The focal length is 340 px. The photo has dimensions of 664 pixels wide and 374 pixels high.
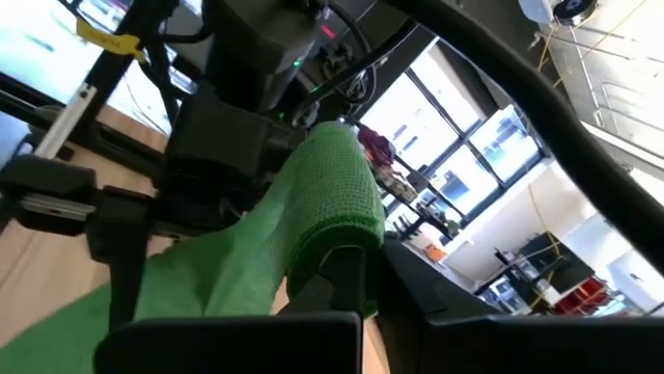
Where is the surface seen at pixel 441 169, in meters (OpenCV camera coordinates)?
(1.424, -0.255, 4.628)

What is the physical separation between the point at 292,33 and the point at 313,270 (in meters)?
0.15

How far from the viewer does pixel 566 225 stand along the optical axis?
14.517 feet

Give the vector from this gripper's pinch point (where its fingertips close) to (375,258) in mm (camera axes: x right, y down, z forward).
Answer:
(-1, 0, -19)

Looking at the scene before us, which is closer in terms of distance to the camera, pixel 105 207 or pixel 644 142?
pixel 105 207

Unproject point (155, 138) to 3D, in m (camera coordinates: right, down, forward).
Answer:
(-0.398, -0.108, 0.725)

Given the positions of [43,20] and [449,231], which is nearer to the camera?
[43,20]

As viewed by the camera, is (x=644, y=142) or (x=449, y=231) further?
(x=644, y=142)

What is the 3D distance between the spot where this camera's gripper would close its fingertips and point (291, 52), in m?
0.14

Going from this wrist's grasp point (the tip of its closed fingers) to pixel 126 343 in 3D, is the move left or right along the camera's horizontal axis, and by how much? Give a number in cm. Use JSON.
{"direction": "left", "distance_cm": 3.3}

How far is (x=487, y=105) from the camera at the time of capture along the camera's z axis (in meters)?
4.23

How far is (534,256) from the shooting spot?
3.21 m

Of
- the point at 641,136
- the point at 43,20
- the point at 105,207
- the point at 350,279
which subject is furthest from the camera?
the point at 641,136

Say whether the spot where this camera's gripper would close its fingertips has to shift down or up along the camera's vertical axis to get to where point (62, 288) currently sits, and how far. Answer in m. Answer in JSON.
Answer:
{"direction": "down", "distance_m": 0.094}

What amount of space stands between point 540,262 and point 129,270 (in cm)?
364.2

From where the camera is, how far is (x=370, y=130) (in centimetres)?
278.4

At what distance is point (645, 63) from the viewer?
3067 mm

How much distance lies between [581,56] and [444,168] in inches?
76.64

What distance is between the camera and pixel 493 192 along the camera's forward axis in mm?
4852

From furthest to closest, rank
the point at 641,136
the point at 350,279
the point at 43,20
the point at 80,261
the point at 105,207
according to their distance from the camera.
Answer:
the point at 641,136, the point at 43,20, the point at 80,261, the point at 105,207, the point at 350,279

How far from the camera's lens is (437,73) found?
4013mm

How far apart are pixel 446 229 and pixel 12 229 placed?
10.756 feet

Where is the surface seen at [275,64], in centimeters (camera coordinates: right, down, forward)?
(-3.7, -7.2, 19.6)

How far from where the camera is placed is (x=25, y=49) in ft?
6.65

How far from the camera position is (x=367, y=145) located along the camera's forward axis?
2.63 meters

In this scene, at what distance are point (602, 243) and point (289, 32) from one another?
539.8 cm

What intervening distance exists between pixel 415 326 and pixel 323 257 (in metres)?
0.04
